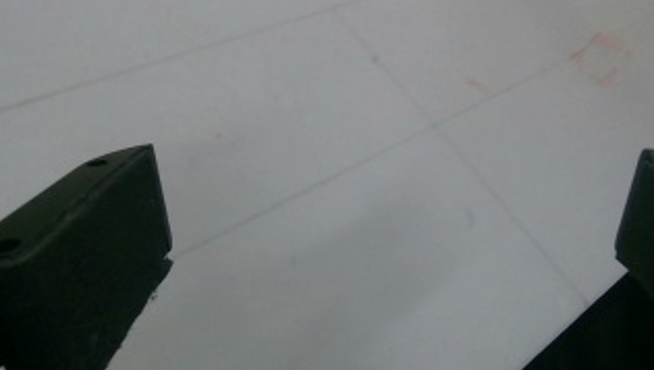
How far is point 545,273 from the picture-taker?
0.613 ft

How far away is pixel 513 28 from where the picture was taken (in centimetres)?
27.0

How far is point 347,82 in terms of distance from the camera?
229 mm

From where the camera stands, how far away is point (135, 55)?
8.64 inches

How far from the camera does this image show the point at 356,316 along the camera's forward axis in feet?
0.548

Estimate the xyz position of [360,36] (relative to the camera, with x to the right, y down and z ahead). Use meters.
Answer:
(0.019, -0.080, 0.247)

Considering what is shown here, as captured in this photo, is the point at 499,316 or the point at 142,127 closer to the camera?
the point at 499,316

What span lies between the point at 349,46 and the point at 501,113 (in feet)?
0.287

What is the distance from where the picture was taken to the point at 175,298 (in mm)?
163

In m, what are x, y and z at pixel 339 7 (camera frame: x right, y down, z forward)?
(0.008, -0.099, 0.257)

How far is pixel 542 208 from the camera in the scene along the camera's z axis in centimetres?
20.4

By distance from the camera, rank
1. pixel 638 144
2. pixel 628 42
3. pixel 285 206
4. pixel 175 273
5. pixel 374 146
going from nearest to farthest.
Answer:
pixel 175 273 → pixel 285 206 → pixel 374 146 → pixel 638 144 → pixel 628 42

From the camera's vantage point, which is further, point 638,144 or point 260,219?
point 638,144

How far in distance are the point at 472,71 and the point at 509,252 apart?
0.350 ft

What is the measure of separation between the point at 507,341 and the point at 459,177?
76 mm

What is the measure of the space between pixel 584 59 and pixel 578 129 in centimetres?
6.1

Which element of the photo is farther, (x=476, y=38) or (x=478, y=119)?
(x=476, y=38)

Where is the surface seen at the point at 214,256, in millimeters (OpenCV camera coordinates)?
(-42, 27, 173)

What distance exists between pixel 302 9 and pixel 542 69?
14.1 centimetres

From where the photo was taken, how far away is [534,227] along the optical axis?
198 millimetres

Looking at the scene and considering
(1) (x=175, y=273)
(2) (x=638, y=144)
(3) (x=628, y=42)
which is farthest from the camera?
(3) (x=628, y=42)

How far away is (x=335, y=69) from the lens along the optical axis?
0.232 meters

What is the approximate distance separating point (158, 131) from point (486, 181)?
0.486 feet
